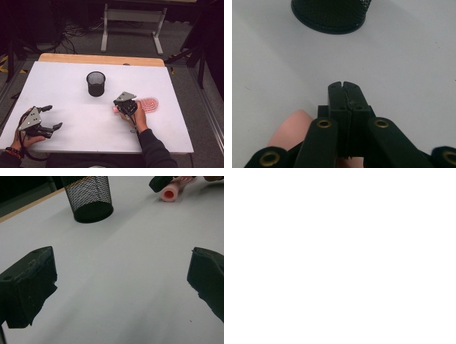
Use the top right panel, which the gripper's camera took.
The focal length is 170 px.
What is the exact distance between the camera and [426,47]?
7.76 inches

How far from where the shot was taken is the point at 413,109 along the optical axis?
146 mm

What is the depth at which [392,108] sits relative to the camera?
14.1cm

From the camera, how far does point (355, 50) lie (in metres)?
0.168

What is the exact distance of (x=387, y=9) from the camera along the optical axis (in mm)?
222

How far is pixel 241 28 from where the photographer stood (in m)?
0.147

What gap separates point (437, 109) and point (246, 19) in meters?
0.190

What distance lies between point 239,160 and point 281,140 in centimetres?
3.6

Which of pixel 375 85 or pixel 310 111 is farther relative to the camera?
pixel 375 85

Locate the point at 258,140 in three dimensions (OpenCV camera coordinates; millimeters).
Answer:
(-54, 35, 102)

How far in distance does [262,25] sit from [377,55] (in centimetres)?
11.4

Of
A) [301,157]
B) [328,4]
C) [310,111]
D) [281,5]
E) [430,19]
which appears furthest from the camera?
[430,19]

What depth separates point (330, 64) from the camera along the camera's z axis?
150mm

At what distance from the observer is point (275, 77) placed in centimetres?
12.9

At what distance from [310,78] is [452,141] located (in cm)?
12.0

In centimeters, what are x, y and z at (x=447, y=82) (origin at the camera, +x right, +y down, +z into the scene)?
(9.9, -0.1, 17.4)

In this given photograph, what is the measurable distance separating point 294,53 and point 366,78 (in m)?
0.067

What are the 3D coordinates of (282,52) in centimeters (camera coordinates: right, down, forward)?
(-5.3, -2.8, 14.4)

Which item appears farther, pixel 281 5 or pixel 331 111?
pixel 281 5

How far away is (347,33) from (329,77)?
0.199 ft

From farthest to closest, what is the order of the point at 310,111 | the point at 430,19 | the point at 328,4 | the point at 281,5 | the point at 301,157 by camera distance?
the point at 430,19
the point at 281,5
the point at 328,4
the point at 310,111
the point at 301,157

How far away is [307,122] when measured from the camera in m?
0.091
